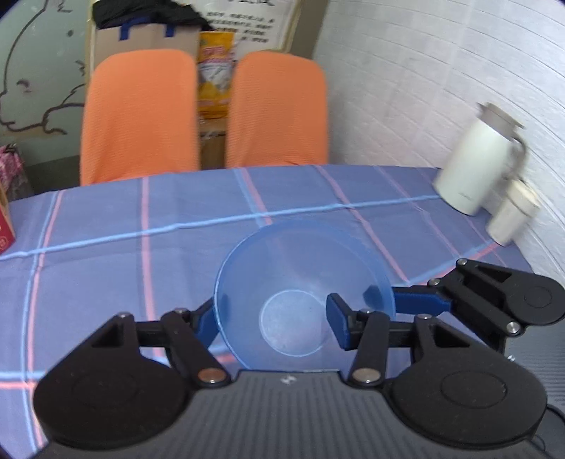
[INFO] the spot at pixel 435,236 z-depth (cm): 39.5
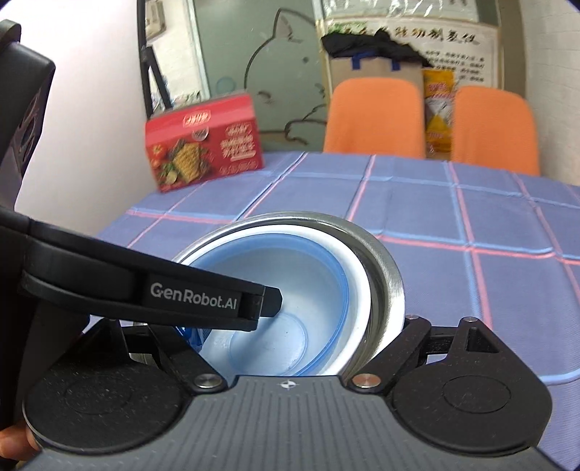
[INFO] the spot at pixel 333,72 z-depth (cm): 106.6
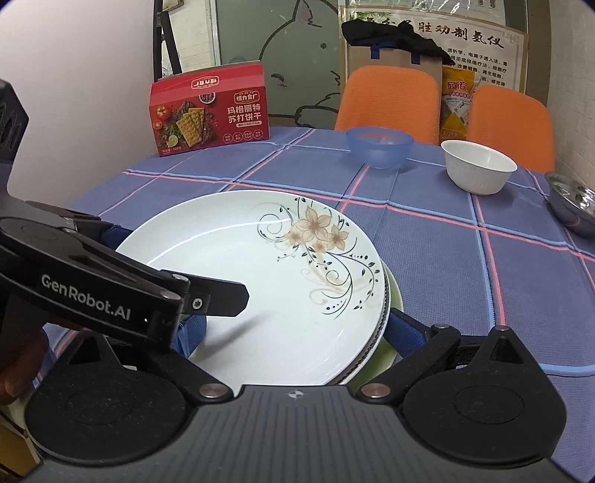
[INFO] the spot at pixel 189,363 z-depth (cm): 6.7
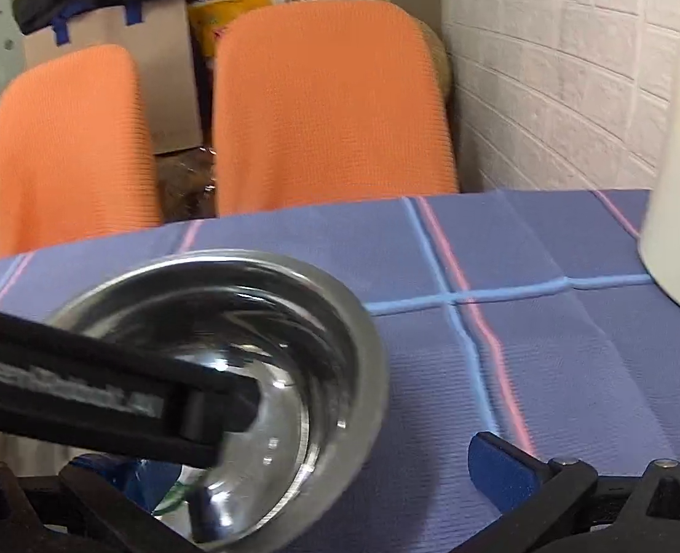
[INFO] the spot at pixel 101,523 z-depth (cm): 6.0
